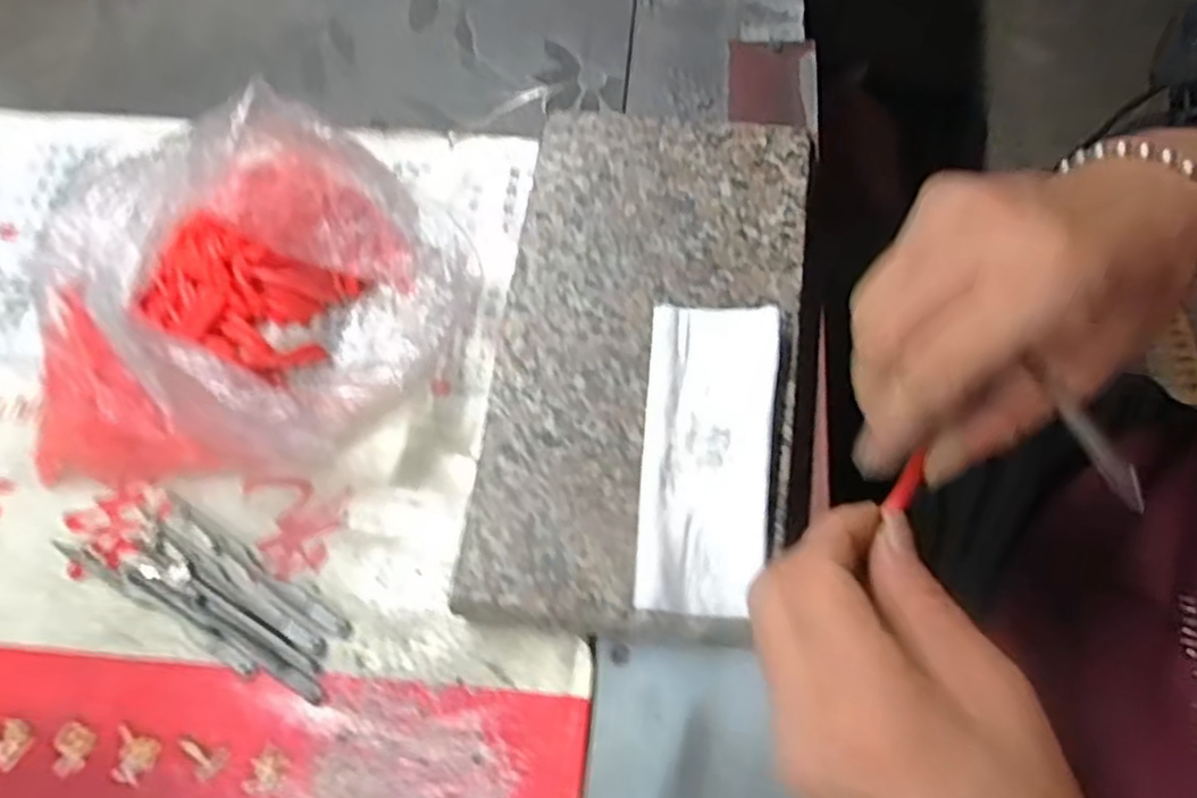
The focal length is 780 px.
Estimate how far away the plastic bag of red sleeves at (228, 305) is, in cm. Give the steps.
Opposite edges: (39, 280), (471, 280)
Physical span ≈ 18.6 cm
Span in the image = 471 - 39 = 432 px
Distance from the camera = focal length * physical span / span in the image = 780 * 18.6 / 432 = 33.6 cm
